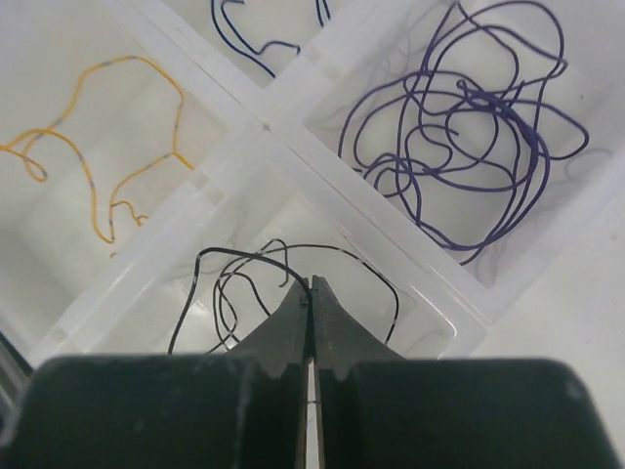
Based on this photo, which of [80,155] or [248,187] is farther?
[80,155]

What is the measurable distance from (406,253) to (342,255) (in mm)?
80

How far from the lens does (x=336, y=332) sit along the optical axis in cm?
9.0

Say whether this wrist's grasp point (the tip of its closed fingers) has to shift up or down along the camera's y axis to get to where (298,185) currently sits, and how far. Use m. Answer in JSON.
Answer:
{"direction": "up", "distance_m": 0.040}

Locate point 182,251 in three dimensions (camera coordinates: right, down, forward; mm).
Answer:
(-55, 5, 158)

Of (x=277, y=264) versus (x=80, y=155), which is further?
(x=80, y=155)

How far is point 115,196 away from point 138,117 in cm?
5.3

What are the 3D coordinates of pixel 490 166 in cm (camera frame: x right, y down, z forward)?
(10.3, -4.3, 22.0)

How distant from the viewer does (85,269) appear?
0.241 m

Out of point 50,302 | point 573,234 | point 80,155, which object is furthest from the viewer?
point 80,155

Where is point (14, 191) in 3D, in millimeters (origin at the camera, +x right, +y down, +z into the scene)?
(-185, -30, 232)

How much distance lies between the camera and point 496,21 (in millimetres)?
224

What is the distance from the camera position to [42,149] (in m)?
0.224

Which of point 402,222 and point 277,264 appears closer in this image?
point 402,222

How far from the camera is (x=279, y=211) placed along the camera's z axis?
0.232 meters

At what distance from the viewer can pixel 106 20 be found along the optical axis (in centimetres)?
18.1

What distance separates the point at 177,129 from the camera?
0.241 m

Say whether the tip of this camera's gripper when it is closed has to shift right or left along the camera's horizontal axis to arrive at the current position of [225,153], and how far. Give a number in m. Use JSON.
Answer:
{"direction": "left", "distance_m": 0.036}

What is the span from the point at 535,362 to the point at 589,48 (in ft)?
0.867

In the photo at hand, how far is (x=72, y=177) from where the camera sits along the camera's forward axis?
0.815 ft

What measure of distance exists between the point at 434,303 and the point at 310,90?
100 mm

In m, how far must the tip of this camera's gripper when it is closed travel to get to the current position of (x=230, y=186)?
0.052

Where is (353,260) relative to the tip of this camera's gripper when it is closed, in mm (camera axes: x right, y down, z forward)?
(25, -5, 76)

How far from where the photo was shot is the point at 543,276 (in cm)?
21.6

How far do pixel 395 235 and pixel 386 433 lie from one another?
0.124 meters

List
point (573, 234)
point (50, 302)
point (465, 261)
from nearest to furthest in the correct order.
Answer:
point (573, 234)
point (465, 261)
point (50, 302)

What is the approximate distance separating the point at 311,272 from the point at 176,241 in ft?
0.300
